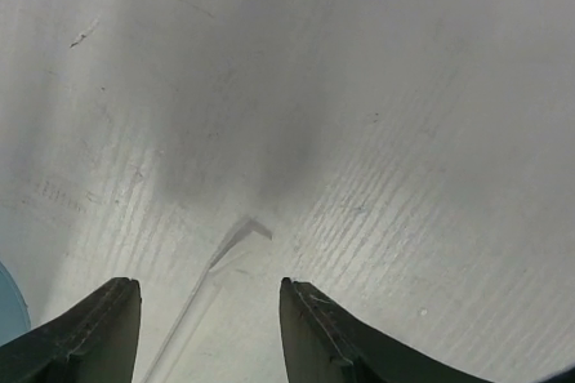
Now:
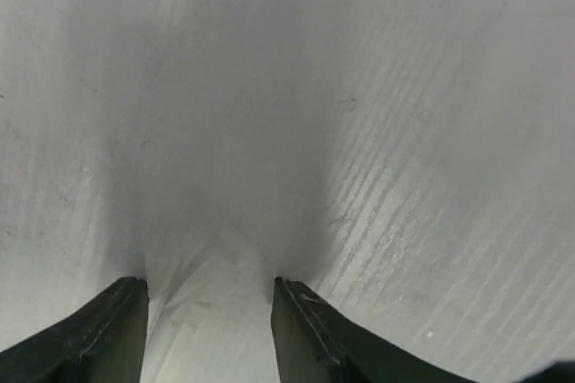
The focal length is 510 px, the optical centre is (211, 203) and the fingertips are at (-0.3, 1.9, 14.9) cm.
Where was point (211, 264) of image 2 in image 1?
[250, 238]
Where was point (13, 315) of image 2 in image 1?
[81, 270]
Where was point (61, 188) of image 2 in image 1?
[138, 166]
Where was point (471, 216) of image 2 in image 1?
[462, 214]
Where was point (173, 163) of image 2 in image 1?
[230, 152]
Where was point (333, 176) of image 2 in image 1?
[355, 173]
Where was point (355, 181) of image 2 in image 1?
[372, 178]
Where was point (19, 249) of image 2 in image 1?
[97, 213]
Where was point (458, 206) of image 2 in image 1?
[452, 206]
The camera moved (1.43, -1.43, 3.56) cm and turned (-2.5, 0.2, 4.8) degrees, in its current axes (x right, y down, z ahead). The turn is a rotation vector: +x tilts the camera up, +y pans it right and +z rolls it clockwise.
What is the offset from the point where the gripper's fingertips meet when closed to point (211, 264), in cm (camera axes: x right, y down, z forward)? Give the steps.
In image 1: (250, 238)
Lens distortion: small
Without the rotation = (250, 238) rotated by (2.5, -0.2, -4.8) degrees = (250, 212)
Shift in y = 212 − 264 = -52 px
Pixels from centre = 212 − 203 = 9 px
Depth = (focal length × move down − pixels from centre × move ahead) / shift = (510 × (-1.43) − 9 × 3.56) / (-52) = (-729.3 − 32.04) / (-52) = -761.34 / (-52) = 14.6 cm
Right of the camera = (x − centre x) × depth / focal length = (211 − 211) × 14.6 / 510 = 0.0 cm
Down from the camera = (y − centre y) × depth / focal length = (264 − 203) × 14.6 / 510 = 1.7 cm
From the fingertips = (right, down, depth) − fingertips = (0.0, 1.7, 14.6) − (-0.3, 1.9, 14.9) = (0.3, -0.2, -0.3) cm
Would closing now pinch that exact spot? yes
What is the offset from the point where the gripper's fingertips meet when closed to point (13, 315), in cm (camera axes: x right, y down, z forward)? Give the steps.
In image 1: (81, 270)
Lens distortion: small
Without the rotation = (81, 270) rotated by (2.5, -0.2, -4.8) degrees = (85, 258)
Shift in x = 85 − 13 = 72 px
Pixels from centre = 85 − 211 = -126 px
Depth = (focal length × move right − pixels from centre × move ahead) / shift = (510 × 1.43 − (-126) × 3.56) / 72 = (729.3 − (-448.56)) / 72 = 1177.86 / 72 = 16.4 cm
Right of the camera = (x − centre x) × depth / focal length = (13 − 211) × 16.4 / 510 = -6.4 cm
Down from the camera = (y − centre y) × depth / focal length = (315 − 203) × 16.4 / 510 = 3.6 cm
From the fingertips = (right, down, depth) − fingertips = (-6.4, 3.6, 16.4) − (-0.3, 1.9, 14.9) = (-6.1, 1.7, 1.5) cm
Would closing now pinch that exact spot? no
